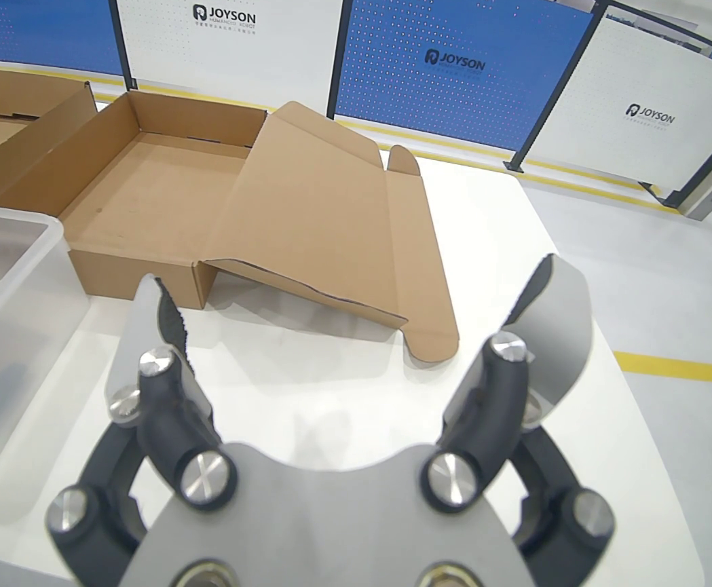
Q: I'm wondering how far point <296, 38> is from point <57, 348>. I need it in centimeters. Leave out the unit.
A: 232.1
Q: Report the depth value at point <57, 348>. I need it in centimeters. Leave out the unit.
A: 25.3
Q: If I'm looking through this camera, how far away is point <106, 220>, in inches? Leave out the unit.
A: 13.8
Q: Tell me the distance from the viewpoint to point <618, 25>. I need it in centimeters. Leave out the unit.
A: 172.0
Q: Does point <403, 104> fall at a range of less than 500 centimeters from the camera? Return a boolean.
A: True
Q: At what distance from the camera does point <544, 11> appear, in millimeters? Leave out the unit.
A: 1701
